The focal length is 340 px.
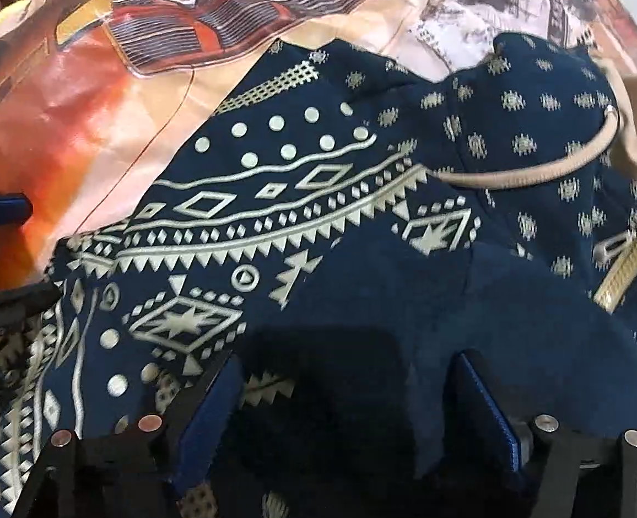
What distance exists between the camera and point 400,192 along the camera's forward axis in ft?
0.492

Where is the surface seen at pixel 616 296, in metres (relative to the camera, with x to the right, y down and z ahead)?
(0.145, 0.018, 0.117)

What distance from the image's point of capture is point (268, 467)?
94 millimetres

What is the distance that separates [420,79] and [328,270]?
0.126m

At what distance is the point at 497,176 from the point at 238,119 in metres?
0.130

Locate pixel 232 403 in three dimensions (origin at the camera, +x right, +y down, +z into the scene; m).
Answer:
(-0.028, 0.045, 0.097)

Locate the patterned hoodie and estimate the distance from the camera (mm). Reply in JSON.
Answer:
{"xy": [287, 199], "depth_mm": 157}

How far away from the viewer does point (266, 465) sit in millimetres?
94

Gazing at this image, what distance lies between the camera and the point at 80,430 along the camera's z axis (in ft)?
0.313

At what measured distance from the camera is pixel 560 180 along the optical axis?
0.121m

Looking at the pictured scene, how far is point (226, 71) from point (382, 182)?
0.389ft

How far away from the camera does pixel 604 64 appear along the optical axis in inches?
5.68

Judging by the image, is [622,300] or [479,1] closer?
[622,300]

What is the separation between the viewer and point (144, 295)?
12.7 centimetres

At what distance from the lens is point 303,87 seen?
16.7 centimetres

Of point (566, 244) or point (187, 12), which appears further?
point (187, 12)

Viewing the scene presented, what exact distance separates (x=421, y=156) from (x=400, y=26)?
10.7 centimetres

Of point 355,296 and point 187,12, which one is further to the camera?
point 187,12
